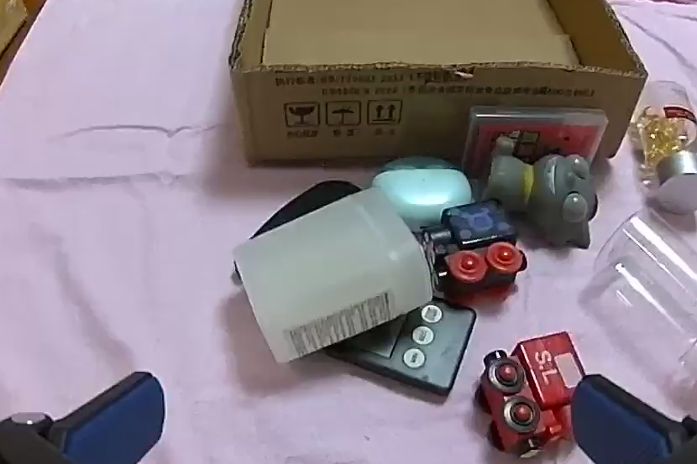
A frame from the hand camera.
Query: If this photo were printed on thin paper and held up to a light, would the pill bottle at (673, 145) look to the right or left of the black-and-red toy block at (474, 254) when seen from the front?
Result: Right
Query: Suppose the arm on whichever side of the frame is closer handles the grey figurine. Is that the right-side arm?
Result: Yes
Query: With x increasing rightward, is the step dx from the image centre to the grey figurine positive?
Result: Yes
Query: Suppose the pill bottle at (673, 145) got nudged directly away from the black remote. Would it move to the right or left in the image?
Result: Right
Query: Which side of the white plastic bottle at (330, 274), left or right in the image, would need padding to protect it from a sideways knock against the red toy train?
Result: Right
